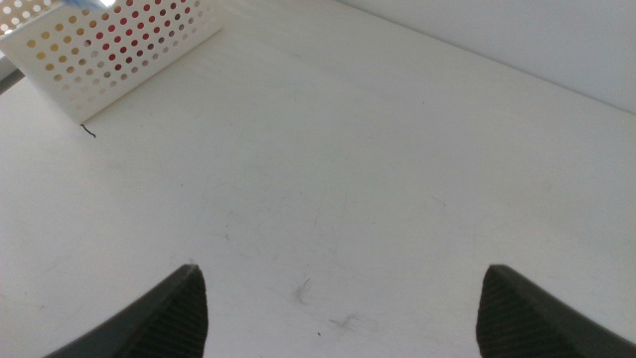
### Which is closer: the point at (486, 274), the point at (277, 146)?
the point at (486, 274)

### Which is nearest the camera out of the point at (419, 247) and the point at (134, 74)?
the point at (419, 247)

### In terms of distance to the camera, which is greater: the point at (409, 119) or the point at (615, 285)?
the point at (409, 119)

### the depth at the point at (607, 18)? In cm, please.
45.8 centimetres

